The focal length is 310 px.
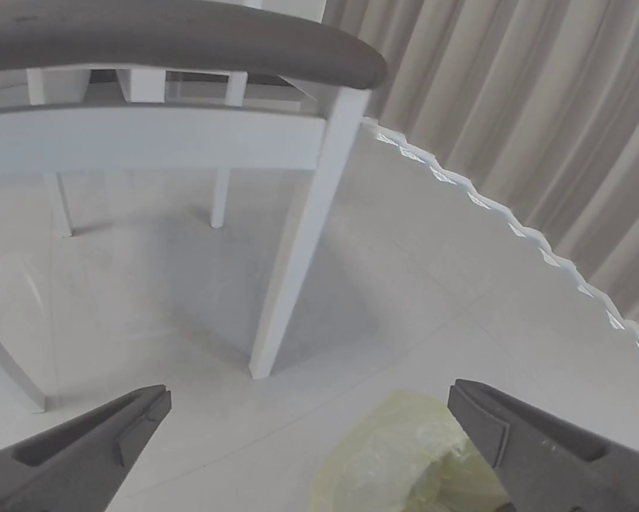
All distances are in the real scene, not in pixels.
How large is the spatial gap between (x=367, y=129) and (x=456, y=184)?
0.593 meters

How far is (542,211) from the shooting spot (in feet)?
3.655

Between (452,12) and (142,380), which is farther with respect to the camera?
(452,12)

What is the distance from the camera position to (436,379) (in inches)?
21.55

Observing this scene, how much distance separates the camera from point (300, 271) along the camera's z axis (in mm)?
312

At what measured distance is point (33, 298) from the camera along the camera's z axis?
1.335 feet

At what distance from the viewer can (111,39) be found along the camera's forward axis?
10.2cm

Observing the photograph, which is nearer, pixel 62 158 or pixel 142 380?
pixel 62 158

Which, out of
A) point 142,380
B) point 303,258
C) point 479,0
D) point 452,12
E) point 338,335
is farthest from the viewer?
point 452,12

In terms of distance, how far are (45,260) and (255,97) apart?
145.4cm

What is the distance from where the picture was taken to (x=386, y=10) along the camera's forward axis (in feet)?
4.558

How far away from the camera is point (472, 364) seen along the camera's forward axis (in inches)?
23.44

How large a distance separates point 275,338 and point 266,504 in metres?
0.221

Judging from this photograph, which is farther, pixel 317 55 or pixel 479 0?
pixel 479 0

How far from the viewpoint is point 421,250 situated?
33.84 inches

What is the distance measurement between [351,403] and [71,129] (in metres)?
0.497

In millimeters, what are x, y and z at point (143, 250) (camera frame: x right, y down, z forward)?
(-361, -9, 572)

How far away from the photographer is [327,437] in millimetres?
420

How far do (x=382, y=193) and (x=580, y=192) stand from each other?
81.3 cm

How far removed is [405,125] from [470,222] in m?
0.756

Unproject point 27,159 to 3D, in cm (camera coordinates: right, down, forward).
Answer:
(-17.0, -5.4, 12.7)

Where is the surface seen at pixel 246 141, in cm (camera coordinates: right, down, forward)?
(-4.9, -7.6, 19.2)

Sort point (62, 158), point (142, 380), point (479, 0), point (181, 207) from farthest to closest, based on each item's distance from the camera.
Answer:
1. point (479, 0)
2. point (181, 207)
3. point (142, 380)
4. point (62, 158)
